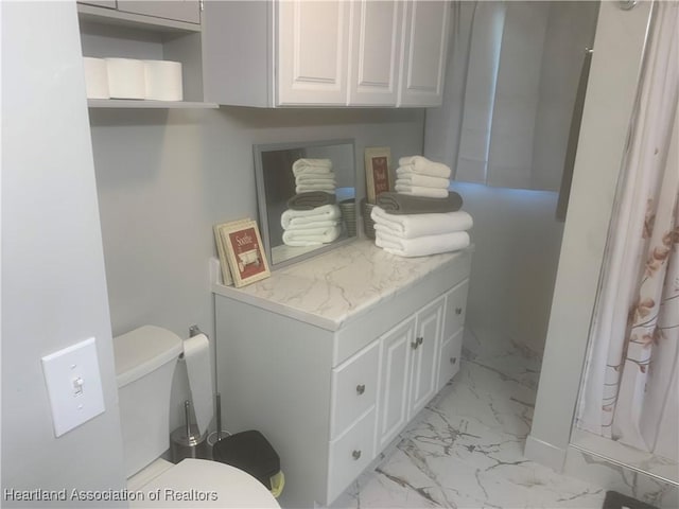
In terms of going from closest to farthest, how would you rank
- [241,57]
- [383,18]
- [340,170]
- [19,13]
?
[19,13] → [241,57] → [383,18] → [340,170]

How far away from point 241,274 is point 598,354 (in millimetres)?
1362

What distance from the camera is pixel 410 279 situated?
6.22ft

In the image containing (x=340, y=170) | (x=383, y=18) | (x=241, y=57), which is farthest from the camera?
(x=340, y=170)

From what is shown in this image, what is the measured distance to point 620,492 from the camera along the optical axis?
6.53 ft

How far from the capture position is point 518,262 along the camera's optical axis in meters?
2.82

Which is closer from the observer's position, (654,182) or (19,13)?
(19,13)

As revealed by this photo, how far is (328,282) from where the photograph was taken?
183 centimetres

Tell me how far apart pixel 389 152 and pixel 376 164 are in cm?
15

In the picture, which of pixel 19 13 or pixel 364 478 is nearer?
pixel 19 13

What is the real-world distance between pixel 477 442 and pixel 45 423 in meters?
1.97

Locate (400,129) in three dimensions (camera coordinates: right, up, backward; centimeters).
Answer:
(32, 66, -272)

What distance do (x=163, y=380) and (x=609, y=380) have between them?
162cm

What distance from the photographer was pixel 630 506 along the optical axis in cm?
189

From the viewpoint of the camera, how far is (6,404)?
619 millimetres

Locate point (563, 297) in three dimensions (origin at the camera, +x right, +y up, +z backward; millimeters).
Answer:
(852, -163, -1959)

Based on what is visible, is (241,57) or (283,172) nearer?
(241,57)

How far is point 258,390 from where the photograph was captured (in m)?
1.79

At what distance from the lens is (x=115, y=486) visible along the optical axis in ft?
2.60

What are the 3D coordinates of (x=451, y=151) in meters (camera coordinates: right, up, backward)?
(0.60, 0.56, -2.79)

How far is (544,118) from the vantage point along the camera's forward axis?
247cm

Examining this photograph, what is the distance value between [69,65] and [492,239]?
100 inches

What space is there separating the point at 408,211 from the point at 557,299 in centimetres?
67
